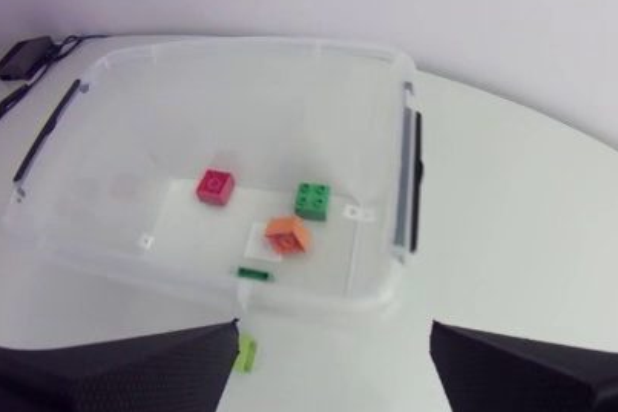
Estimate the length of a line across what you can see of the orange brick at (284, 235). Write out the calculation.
Real size ≈ 4.0 cm
Endpoints: (266, 237), (308, 233)
Apparent size = sqrt((308 - 266)^2 + (237 - 233)^2) = 42 px
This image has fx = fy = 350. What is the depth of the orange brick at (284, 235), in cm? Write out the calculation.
Depth = focal length * real size / apparent size = 350 * 4.0 / 42 = 33.3 cm
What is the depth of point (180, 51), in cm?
23.4
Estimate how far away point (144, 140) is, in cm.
32.0
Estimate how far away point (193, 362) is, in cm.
7.4
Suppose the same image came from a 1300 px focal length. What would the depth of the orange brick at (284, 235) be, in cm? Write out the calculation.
Depth = focal length * real size / apparent size = 1300 * 4.0 / 42 = 123.8 cm
